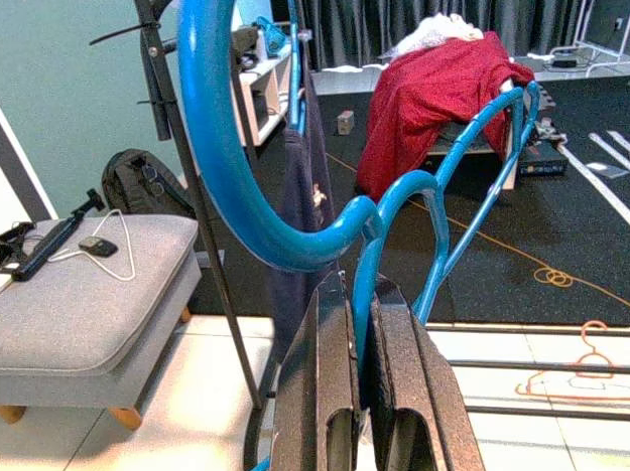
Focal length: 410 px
Operator: Does the rack at <201, 207> lie farther from the camera than the spot at pixel <457, 106>?
Robot: no
Operator: What's the spatial distance between the rack at <201, 207> and the spot at pixel <157, 352> (inches)? No need to be exact. Don't use digits.
Robot: twenty-one inches
Operator: So which is further, the spot at pixel <380, 431> or the spot at pixel <497, 333>?
Robot: the spot at pixel <497, 333>
Operator: Say the depth of the spot at pixel <157, 352>. Report lengths in inches. No need to be exact. Don't use digits.
Robot: thirty-eight inches
Operator: what is distance of the spot at pixel <214, 370> to the camera
Report lengths in inches. No need to be exact. Don't use digits.
Robot: forty-three inches
